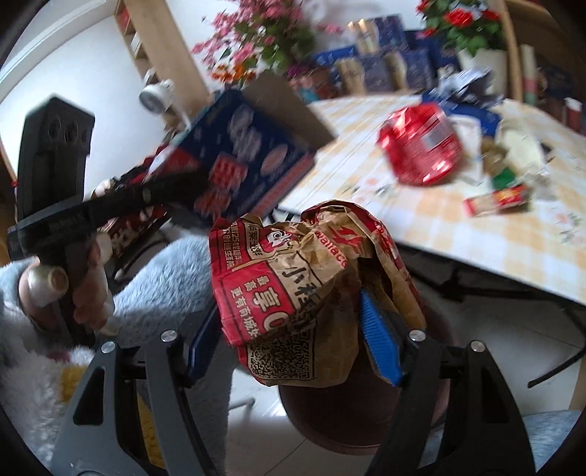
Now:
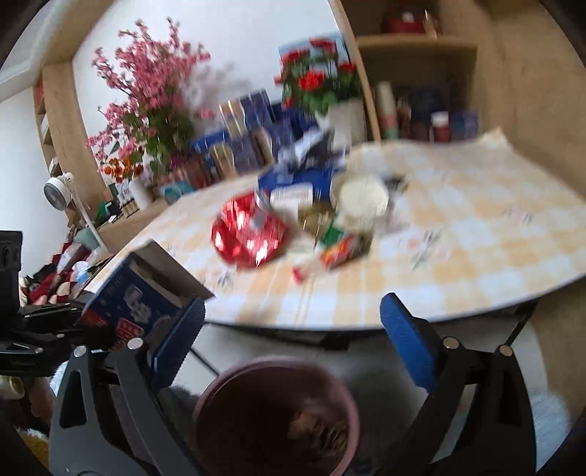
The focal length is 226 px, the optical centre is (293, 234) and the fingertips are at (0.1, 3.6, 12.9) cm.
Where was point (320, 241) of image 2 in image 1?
[489, 180]
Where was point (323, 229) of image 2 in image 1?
[497, 168]
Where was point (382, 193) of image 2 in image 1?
[539, 156]
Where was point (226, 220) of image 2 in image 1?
[394, 127]
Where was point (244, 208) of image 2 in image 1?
[419, 119]
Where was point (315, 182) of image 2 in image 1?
[480, 118]
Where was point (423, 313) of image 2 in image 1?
[566, 291]
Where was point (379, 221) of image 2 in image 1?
[538, 183]
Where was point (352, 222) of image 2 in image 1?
[516, 172]
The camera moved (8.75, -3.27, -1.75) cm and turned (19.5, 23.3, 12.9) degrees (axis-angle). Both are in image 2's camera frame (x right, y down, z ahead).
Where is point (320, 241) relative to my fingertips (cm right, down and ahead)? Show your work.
Same point in image 1: (489, 180)
Lens distortion: too large to triangulate
Estimated depth ≈ 26.8 cm
Right of the camera = (x − centre x) × depth ÷ focal length = (320 − 293) × 26.8 ÷ 226 = 3.2 cm
Down from the camera = (y − centre y) × depth ÷ focal length = (241 − 234) × 26.8 ÷ 226 = 0.8 cm
From the fingertips = (right, down, depth) − fingertips = (3.2, 0.8, 26.8) − (0.1, 3.6, 12.9) = (3.1, -2.8, 13.9) cm
Between the fingers? no
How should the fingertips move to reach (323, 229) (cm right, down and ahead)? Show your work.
Same point in image 1: (497, 168)
Lens distortion: too large to triangulate
Estimated depth ≈ 26.7 cm
Right of the camera = (x − centre x) × depth ÷ focal length = (323 − 293) × 26.7 ÷ 226 = 3.5 cm
Down from the camera = (y − centre y) × depth ÷ focal length = (229 − 234) × 26.7 ÷ 226 = -0.6 cm
From the fingertips = (right, down, depth) − fingertips = (3.5, -0.6, 26.7) − (0.1, 3.6, 12.9) = (3.4, -4.2, 13.8) cm
Between the fingers? no
